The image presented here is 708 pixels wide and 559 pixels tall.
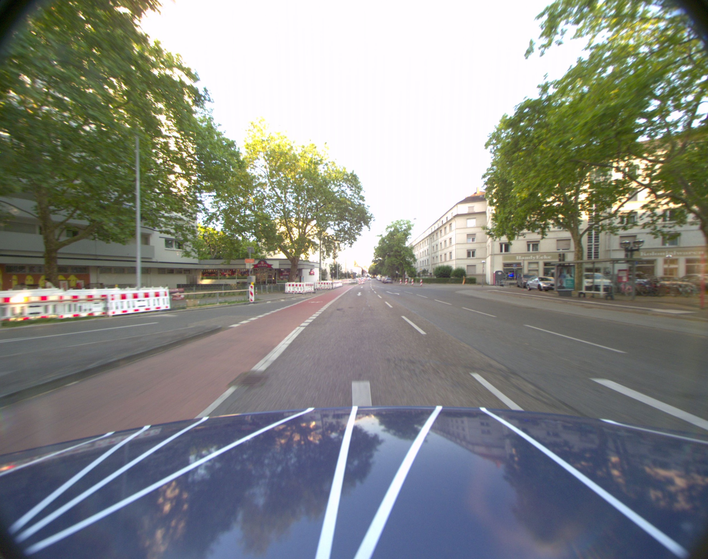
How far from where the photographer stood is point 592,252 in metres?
34.0

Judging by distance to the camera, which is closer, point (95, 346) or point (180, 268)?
point (95, 346)

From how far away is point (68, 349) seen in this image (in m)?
5.96

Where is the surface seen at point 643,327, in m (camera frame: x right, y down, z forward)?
(9.87, 1.56, 8.53)

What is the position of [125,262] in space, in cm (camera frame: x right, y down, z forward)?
(-2308, -200, 2495)

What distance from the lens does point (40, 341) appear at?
6833 mm

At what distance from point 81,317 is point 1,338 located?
2.45 m

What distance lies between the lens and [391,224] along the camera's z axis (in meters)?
64.9

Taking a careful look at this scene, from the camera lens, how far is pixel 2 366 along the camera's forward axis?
4.40 meters

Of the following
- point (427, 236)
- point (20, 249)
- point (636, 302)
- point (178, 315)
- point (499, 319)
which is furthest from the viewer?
point (427, 236)

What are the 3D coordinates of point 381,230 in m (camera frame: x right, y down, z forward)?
(6.84, -13.27, 63.95)

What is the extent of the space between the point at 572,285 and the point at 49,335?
26.9m

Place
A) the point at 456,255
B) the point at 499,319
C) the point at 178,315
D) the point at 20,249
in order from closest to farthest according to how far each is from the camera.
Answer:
1. the point at 499,319
2. the point at 178,315
3. the point at 20,249
4. the point at 456,255

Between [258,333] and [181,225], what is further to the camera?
[181,225]

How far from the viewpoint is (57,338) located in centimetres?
724

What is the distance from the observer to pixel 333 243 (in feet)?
123

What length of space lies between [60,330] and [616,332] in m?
18.3

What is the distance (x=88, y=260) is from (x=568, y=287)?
3959 cm

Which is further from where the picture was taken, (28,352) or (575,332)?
(575,332)

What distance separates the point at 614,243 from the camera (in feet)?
108

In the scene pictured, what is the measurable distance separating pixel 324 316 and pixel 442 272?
40174 millimetres

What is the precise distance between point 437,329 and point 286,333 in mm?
4524

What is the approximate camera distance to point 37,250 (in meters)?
20.8
